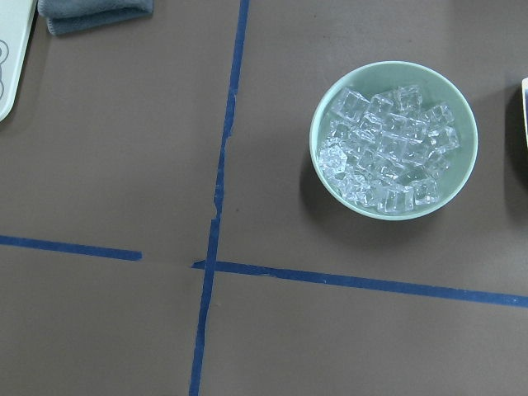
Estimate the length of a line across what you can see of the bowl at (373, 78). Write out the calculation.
Real size ≈ 13.7 cm
Edge pixels: (309, 140), (477, 140)
Size in the image = 477 - 309 = 168 px
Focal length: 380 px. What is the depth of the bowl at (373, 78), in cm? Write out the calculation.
Depth = focal length · real size / size in the image = 380 · 13.7 / 168 = 31.0 cm
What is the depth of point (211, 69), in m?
0.41
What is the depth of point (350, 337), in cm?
35.8
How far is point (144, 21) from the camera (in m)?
0.42
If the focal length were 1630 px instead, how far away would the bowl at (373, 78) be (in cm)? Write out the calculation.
Depth = focal length · real size / size in the image = 1630 · 13.7 / 168 = 132.9 cm
